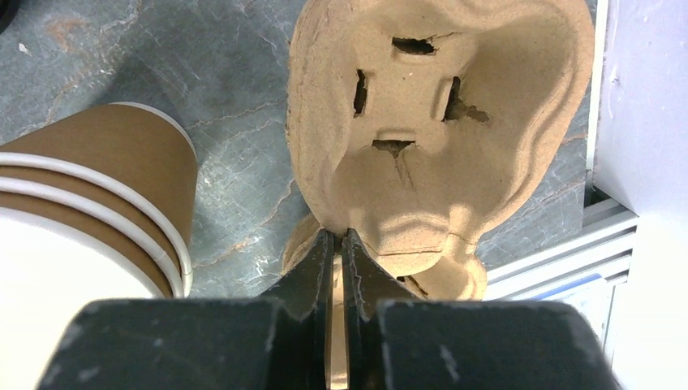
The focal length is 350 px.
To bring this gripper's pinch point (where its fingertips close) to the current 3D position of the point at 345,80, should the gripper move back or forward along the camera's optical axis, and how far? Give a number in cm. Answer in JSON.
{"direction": "back", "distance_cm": 3.7}

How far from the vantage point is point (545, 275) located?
1.040 ft

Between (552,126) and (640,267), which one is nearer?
(552,126)

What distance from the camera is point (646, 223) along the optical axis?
0.938 feet

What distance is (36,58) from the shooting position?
0.16m

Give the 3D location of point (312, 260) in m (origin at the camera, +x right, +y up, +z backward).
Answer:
(-0.009, -0.019, -0.105)

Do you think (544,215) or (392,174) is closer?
(392,174)

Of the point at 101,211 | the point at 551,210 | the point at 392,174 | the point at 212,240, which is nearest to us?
the point at 101,211

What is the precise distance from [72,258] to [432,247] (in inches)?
5.02

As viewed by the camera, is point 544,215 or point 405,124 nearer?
point 405,124

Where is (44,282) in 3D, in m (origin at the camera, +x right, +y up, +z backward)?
(-0.076, -0.022, -0.088)

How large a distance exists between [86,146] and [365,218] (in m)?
0.10

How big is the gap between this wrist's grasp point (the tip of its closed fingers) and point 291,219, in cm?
9.3

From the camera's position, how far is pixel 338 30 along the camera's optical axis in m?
0.10

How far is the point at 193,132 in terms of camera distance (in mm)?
194

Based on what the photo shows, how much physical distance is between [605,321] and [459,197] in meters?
0.35

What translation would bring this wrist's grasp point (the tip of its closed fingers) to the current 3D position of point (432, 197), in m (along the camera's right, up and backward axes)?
(0.041, 0.016, -0.004)

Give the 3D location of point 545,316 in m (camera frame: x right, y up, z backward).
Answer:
(0.019, -0.011, -0.033)

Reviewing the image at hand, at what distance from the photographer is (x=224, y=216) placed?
0.23 meters

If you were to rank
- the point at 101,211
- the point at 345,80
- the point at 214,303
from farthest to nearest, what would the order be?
1. the point at 345,80
2. the point at 101,211
3. the point at 214,303

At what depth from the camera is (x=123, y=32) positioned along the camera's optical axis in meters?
0.16

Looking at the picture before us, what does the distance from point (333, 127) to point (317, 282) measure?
5.1cm

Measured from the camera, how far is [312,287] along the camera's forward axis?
3.34 inches

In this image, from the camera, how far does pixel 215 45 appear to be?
17.3 centimetres

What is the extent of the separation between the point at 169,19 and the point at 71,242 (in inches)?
4.90

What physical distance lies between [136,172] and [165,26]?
91 millimetres

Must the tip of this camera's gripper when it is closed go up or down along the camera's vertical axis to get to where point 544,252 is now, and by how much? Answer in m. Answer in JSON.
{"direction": "down", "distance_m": 0.031}
